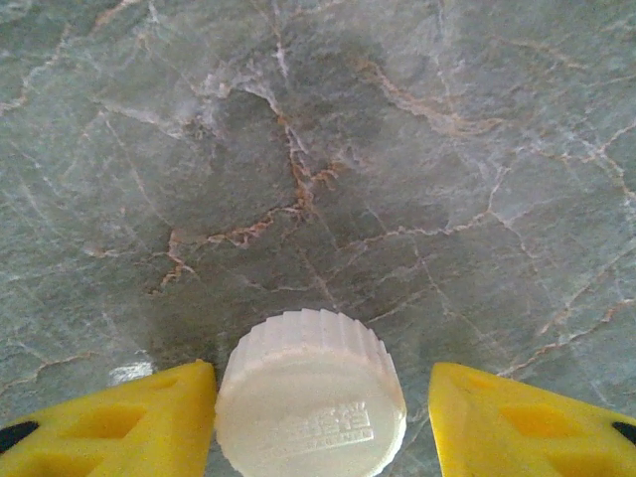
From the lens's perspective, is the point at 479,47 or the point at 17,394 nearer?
the point at 479,47

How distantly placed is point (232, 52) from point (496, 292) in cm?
7.6

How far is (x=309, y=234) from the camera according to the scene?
0.274 feet

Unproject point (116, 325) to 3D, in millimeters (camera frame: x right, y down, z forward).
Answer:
(-47, 21, 89)

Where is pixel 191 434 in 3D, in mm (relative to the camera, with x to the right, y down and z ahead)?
(-26, 40, 77)

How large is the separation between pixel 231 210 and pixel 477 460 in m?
0.066

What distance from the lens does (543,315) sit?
0.092 meters

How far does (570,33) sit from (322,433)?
93 mm

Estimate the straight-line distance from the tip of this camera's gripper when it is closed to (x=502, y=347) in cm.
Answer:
4.5

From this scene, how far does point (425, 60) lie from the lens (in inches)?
2.87

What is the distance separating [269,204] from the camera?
0.081 metres

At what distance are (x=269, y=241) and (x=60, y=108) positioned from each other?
47 millimetres

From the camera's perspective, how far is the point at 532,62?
0.242ft

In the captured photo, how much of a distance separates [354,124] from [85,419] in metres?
0.072

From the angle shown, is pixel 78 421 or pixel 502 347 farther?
pixel 502 347

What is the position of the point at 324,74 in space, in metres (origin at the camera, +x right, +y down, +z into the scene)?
(0.000, -0.030, 0.073)

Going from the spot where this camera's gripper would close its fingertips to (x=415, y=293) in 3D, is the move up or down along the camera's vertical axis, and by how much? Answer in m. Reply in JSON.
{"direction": "up", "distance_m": 0.022}

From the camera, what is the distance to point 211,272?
86 millimetres

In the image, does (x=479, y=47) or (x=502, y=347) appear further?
(x=502, y=347)

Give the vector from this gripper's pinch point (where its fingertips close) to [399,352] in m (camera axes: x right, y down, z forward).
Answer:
(0.019, -0.007, 0.001)

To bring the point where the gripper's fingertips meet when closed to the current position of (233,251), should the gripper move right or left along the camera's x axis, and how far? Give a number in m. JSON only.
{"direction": "left", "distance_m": 0.020}

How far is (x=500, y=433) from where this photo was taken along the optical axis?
0.199 ft

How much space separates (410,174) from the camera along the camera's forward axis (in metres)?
0.080

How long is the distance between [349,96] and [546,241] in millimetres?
54

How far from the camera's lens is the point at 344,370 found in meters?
0.077
